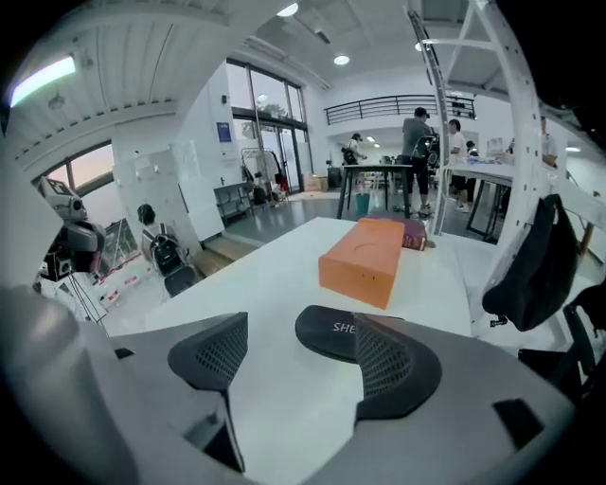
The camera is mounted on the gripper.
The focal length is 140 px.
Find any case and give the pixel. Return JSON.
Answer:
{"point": [331, 334]}
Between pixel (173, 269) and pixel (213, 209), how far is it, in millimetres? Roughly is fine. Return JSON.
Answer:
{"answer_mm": 1253}
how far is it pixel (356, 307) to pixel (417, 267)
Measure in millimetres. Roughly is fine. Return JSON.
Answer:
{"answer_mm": 212}
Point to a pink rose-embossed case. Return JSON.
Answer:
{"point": null}
